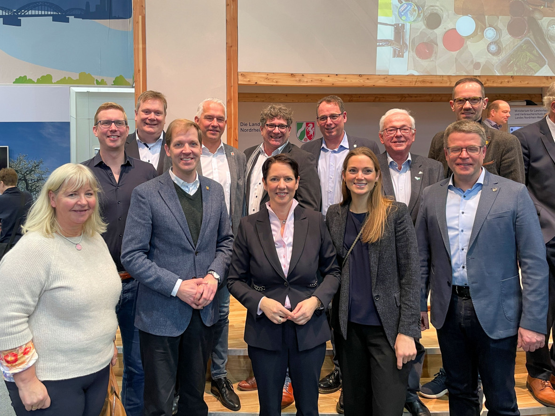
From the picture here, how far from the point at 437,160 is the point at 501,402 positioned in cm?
169

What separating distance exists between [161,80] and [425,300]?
3.40m

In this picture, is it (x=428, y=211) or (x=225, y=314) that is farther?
(x=225, y=314)

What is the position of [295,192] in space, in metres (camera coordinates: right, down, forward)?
(0.10, -0.09, 2.41)

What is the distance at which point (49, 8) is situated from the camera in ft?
15.1

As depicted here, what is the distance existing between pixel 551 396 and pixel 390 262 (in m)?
1.74

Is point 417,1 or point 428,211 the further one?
point 417,1

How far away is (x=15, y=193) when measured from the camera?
14.3 feet

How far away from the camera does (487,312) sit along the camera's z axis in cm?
205

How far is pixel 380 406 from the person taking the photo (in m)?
2.04

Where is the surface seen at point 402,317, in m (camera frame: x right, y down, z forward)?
(0.63, 0.55, 2.07)

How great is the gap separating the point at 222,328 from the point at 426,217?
1522mm

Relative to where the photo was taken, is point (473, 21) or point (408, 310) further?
point (473, 21)

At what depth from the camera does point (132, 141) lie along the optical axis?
2988mm

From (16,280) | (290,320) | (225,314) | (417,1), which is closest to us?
(16,280)

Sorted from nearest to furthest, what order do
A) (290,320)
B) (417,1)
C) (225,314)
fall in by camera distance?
(290,320)
(225,314)
(417,1)

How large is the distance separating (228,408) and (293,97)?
6.10 metres

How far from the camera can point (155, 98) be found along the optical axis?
2.89m

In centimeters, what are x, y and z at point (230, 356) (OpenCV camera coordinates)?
(-36, 113, 315)

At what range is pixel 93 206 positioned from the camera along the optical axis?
1827mm

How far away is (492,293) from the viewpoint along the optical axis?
2.07m

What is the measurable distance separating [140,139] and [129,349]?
1.44 meters

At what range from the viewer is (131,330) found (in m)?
2.40
